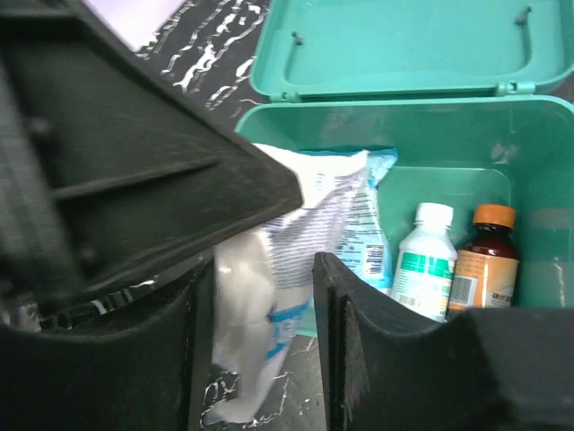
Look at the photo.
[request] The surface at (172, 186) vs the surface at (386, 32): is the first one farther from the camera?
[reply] Nope
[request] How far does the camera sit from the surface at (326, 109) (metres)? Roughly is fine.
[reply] About 0.25 m
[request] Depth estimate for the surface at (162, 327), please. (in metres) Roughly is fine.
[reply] About 0.08 m
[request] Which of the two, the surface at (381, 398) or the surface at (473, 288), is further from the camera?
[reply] The surface at (473, 288)
